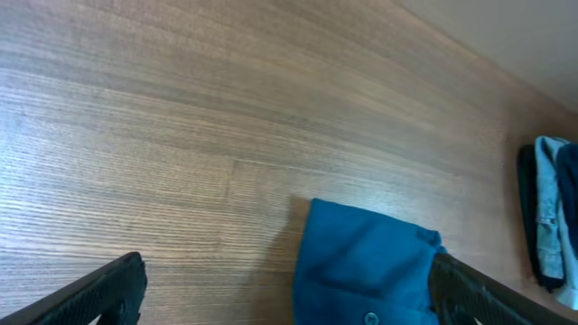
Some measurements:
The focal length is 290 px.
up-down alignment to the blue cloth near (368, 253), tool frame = 16 cm down
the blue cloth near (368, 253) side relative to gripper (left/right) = Right
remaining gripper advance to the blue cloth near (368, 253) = 18 cm
